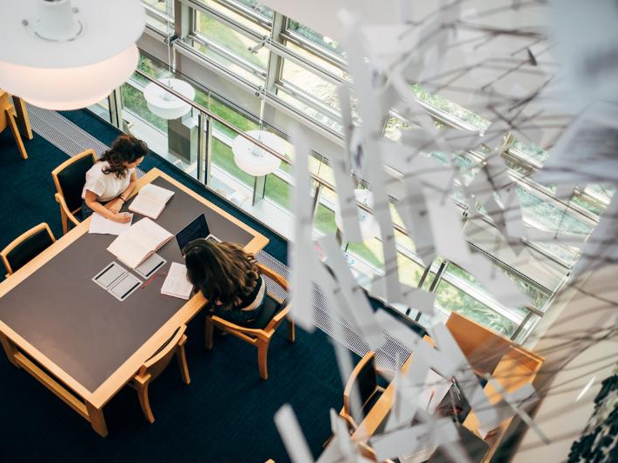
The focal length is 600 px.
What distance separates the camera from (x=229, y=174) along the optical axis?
6.02m

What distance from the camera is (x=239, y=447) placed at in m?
4.55

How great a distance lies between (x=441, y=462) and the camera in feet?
7.31

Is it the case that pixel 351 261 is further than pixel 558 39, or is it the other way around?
pixel 351 261

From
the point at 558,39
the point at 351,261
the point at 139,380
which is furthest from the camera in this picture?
the point at 351,261

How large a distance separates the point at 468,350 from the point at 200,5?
597 cm

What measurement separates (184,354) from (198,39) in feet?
18.3

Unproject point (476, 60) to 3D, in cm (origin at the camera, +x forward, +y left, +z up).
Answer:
(112, -31, 32)

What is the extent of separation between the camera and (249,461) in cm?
450

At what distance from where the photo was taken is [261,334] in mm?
4437

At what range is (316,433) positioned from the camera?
473 cm

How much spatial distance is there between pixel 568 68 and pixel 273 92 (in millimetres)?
7899

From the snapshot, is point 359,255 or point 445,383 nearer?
point 445,383

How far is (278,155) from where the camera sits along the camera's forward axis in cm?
489

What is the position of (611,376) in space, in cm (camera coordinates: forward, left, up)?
(120, -60, -29)

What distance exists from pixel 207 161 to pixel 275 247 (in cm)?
107

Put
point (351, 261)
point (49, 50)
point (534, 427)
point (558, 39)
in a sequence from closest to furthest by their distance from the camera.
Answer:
point (558, 39)
point (534, 427)
point (49, 50)
point (351, 261)

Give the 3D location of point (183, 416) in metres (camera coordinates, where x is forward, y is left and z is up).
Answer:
(4.65, 0.97, -1.43)

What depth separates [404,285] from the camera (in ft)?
3.54

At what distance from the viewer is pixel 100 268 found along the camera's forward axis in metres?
4.39

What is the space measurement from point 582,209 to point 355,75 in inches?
254

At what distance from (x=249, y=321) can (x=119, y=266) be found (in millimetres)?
1045
